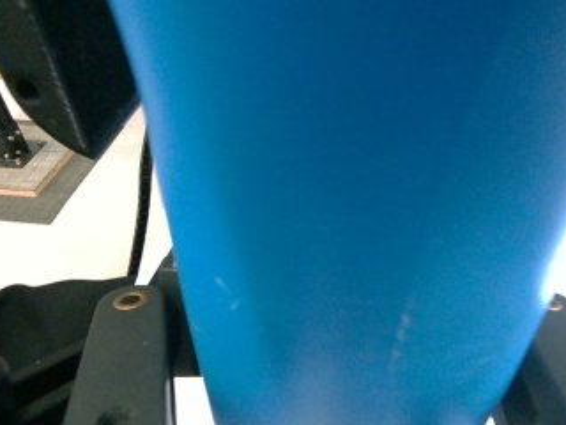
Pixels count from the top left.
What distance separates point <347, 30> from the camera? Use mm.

It's about 33 millimeters away.

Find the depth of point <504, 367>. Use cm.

Roughly 6.1 centimeters from the viewpoint.

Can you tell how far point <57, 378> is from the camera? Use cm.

Estimated at 6.9 centimeters.

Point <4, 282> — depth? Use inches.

Somewhere near 45.8 inches.

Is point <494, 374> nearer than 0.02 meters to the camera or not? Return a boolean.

false

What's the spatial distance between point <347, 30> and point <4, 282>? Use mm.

Close to 1441 millimeters.

